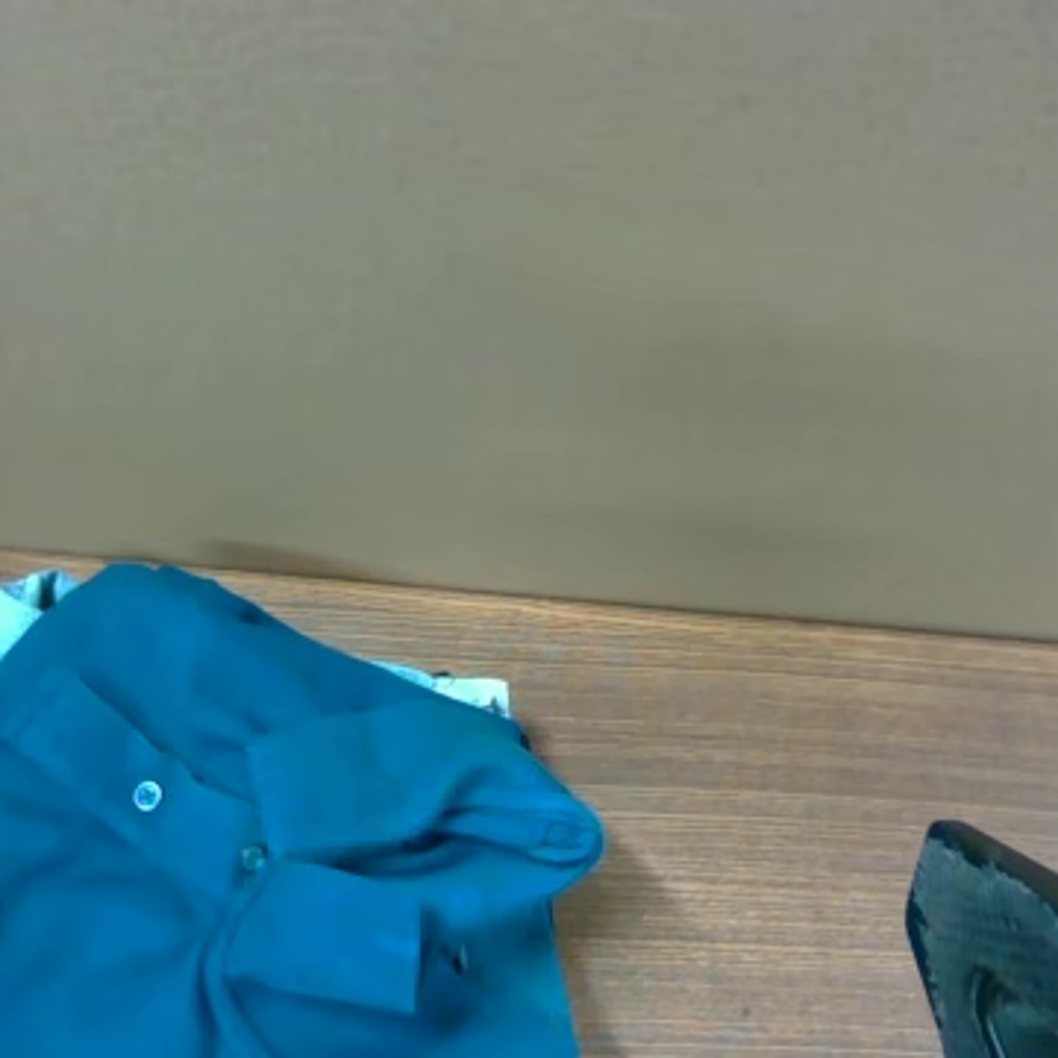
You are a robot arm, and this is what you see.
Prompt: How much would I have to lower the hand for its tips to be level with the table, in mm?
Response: around 368 mm

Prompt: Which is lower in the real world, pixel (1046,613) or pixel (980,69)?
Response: pixel (1046,613)

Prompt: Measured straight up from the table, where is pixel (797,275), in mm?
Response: around 243 mm

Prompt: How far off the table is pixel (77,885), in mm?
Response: around 108 mm

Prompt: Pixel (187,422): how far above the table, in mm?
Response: around 132 mm

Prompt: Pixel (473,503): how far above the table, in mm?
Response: around 89 mm

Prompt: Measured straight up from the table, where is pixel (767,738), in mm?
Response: around 0 mm

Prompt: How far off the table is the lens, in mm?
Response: around 465 mm

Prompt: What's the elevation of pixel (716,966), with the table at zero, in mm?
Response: around 0 mm

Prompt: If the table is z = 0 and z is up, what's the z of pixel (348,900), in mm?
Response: around 128 mm

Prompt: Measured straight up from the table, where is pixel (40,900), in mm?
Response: around 109 mm

